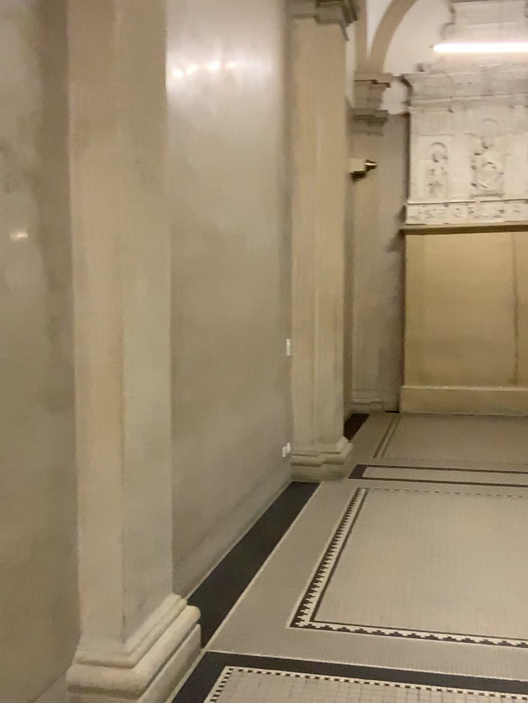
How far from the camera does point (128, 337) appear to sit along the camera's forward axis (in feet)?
10.0

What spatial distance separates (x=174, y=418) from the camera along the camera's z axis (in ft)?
13.6

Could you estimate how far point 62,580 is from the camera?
287 centimetres

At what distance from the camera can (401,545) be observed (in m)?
4.92

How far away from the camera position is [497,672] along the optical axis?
3301 millimetres

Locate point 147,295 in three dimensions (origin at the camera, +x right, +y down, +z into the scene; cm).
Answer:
(-45, -22, 318)

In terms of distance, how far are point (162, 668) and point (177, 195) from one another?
7.24 feet

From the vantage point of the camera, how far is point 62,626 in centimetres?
288

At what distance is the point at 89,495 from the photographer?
9.61 ft

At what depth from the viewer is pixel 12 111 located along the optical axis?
2.52 metres

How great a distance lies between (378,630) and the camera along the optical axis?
12.3 feet

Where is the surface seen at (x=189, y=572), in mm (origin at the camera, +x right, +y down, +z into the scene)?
(-395, 1175, 4343)

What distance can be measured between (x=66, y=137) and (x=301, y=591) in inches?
101

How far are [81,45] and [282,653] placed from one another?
99.9 inches

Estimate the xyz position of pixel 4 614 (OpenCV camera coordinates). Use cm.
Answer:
(-79, 80, 249)
